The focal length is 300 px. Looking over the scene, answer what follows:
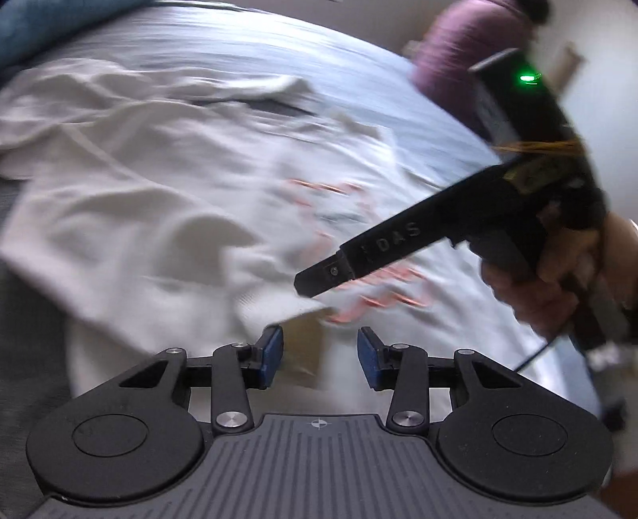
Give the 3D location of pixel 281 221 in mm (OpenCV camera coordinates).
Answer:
(-38, -41, 282)

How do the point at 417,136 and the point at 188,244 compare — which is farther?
the point at 417,136

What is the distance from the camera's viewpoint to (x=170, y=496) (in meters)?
0.035

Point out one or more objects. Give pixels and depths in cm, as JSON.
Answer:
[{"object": "grey bed sheet", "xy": [359, 80], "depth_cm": 66.2}]

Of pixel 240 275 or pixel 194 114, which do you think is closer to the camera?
pixel 240 275

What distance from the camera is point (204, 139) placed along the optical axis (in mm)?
308

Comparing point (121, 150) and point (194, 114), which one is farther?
point (194, 114)

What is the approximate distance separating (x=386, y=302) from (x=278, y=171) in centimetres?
18.4

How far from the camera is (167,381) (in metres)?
0.071

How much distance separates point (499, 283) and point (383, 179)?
24.8 cm

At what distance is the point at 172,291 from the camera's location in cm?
19.9

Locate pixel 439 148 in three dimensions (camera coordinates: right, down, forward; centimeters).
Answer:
(25.3, -24.8, 57.1)

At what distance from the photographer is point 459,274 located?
1.099ft

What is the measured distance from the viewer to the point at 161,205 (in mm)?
237

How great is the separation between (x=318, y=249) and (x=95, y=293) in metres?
0.198

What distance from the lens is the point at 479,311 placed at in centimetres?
31.3

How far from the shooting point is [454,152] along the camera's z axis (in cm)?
59.8

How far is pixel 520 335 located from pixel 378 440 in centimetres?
35.6
